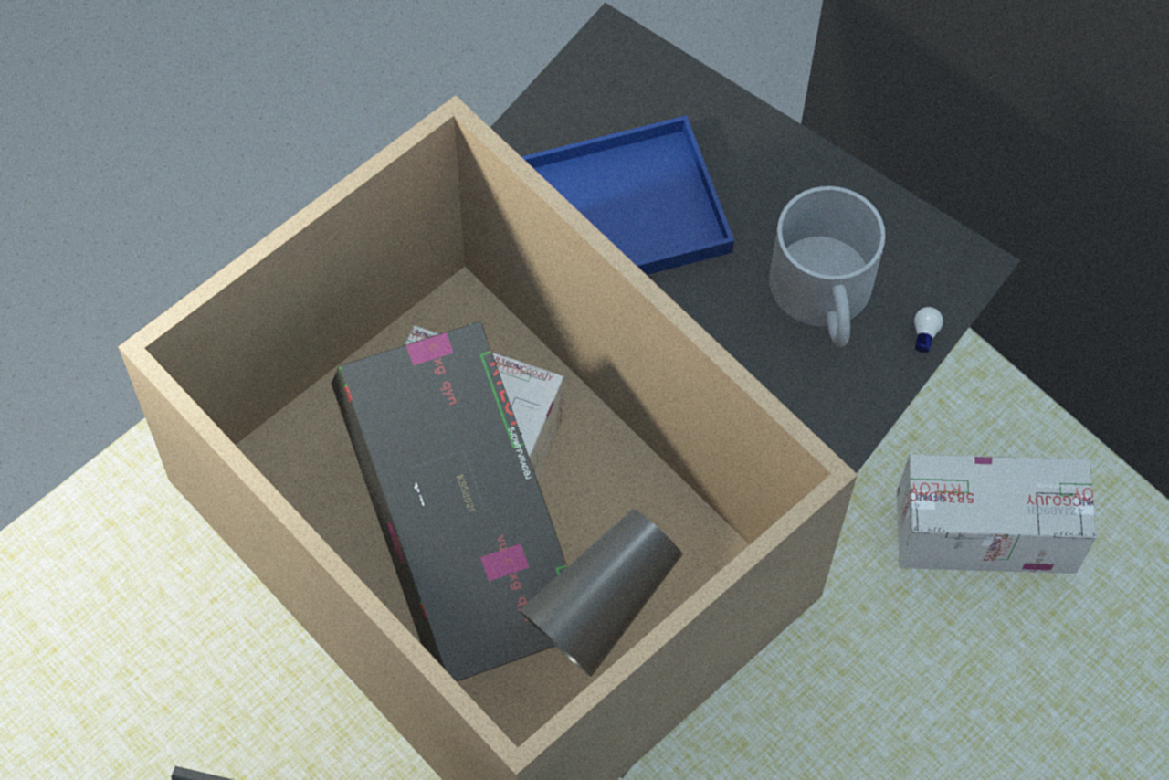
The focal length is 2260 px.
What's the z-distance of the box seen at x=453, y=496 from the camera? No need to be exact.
1.6 m

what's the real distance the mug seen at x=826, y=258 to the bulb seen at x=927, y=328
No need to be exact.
0.1 m

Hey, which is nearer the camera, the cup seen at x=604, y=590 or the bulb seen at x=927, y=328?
The cup

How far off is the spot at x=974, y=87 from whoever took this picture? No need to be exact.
2.1 m

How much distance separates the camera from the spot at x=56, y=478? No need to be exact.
2.4 m

